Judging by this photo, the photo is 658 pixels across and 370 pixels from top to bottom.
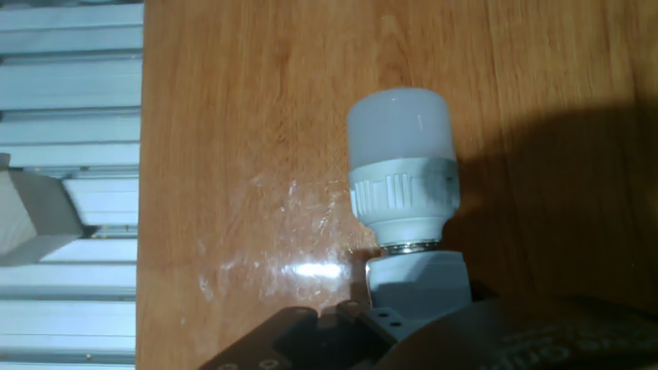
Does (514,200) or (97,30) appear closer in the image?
(514,200)

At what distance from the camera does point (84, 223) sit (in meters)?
0.349

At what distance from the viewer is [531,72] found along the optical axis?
32.7 cm

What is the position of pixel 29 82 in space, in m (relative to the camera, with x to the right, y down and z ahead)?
(-0.238, -0.081, 0.362)

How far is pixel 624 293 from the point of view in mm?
309

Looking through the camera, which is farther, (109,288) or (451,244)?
(109,288)

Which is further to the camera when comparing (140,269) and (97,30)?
(97,30)

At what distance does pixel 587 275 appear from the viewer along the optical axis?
1.023ft

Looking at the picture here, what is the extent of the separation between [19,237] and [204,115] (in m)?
0.143

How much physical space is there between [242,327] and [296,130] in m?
0.146

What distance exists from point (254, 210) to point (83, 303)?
0.144m

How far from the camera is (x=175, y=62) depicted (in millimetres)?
351

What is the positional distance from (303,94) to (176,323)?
0.618 ft

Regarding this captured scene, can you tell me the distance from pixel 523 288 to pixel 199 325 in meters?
0.226

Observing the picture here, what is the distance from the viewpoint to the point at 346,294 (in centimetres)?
32.5

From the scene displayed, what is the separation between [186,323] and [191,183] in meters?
0.100

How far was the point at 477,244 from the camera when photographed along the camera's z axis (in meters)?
0.320

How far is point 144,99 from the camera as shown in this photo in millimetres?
351

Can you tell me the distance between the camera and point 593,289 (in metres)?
0.311

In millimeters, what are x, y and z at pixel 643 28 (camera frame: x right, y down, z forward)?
(214, -110, 323)

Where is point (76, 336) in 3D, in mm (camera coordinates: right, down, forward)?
(-189, 109, 341)
